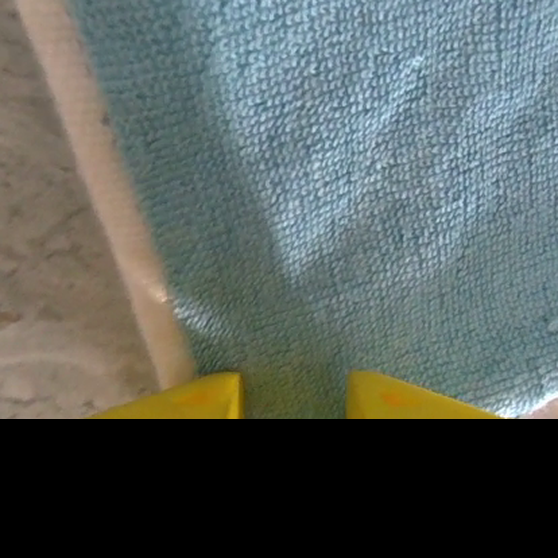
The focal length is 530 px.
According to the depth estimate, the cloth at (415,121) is 9 centimeters from the camera.
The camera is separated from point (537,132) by 9 centimeters.
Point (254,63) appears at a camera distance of 8 centimeters.
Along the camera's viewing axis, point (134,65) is 8 centimeters out.
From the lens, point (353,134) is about 9 centimeters away.
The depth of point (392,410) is 7 centimeters.
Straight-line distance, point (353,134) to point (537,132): 3 centimeters.
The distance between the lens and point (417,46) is 8 centimeters.
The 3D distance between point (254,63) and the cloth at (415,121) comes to 3 centimeters.
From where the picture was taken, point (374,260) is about 9 centimeters away.
